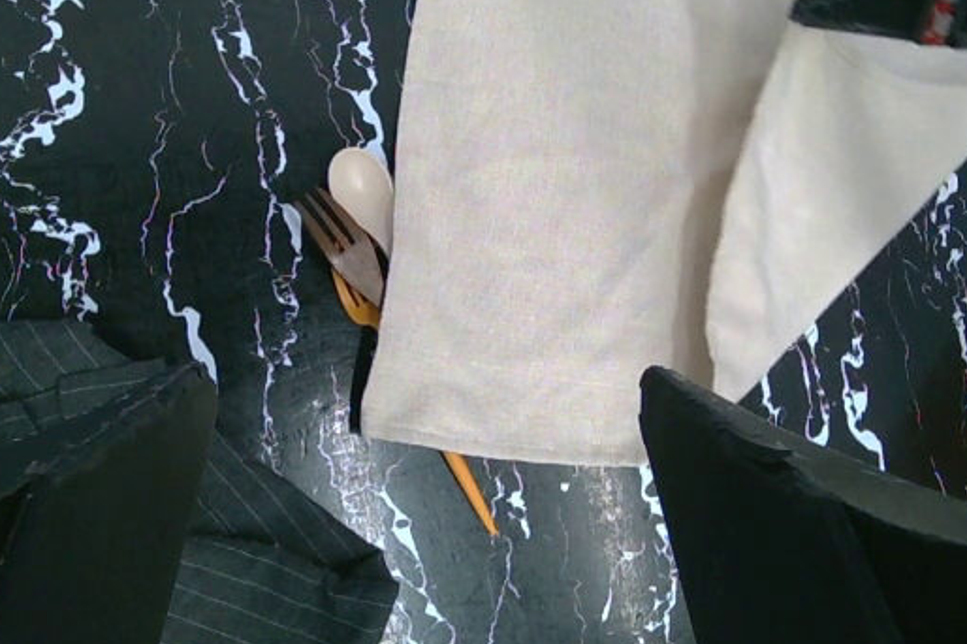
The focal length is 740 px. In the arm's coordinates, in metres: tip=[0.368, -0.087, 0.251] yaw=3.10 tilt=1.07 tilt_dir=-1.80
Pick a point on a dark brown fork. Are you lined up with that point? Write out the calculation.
Dark brown fork: at (332, 226)
Spot straight below the gripper: (278, 400)
Gap right in the picture ≈ 0.021 m
Gap up in the picture ≈ 0.089 m
Picture right, in the arm's axes = (cos(yaw), sin(yaw)) = (cos(3.10), sin(3.10)) = (-0.999, 0.042)
Picture up, in the arm's axes = (-sin(yaw), cos(yaw)) = (-0.042, -0.999)
Move = gap right * picture right + gap up * picture up = 0.021 * (-0.999, 0.042) + 0.089 * (-0.042, -0.999) = (-0.025, -0.088) m
Target = tip + move = (0.368, -0.087) + (-0.025, -0.088) = (0.343, -0.175) m
Length of the move = sqrt((-0.025)^2 + (-0.088)^2) = 0.091 m
Lined up (within 0.02 m)? 0.091 >= 0.02, so no
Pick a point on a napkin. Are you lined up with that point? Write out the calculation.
Napkin: at (649, 170)
Spot straight below the gripper: (278, 400)
Gap right in the picture ≈ 0.222 m
Gap up in the picture ≈ 0.148 m
Picture right, in the arm's axes = (cos(yaw), sin(yaw)) = (cos(3.10), sin(3.10)) = (-0.999, 0.042)
Picture up, in the arm's axes = (-sin(yaw), cos(yaw)) = (-0.042, -0.999)
Move = gap right * picture right + gap up * picture up = 0.222 * (-0.999, 0.042) + 0.148 * (-0.042, -0.999) = (-0.228, -0.139) m
Target = tip + move = (0.368, -0.087) + (-0.228, -0.139) = (0.140, -0.226) m
Length of the move = sqrt((-0.228)^2 + (-0.139)^2) = 0.267 m
Lined up (within 0.02 m)? 0.267 >= 0.02, so no
